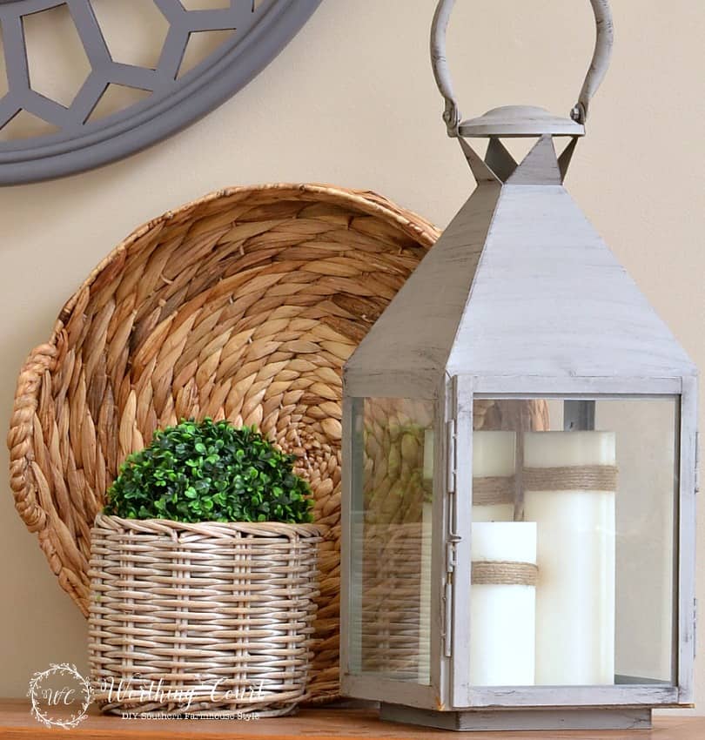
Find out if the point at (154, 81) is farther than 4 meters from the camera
no

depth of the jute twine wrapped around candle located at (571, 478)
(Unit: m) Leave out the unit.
1.47

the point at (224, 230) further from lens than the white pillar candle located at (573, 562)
yes

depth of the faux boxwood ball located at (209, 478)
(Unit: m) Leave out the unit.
1.53

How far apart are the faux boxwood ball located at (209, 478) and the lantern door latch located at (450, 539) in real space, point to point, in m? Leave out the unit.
0.23

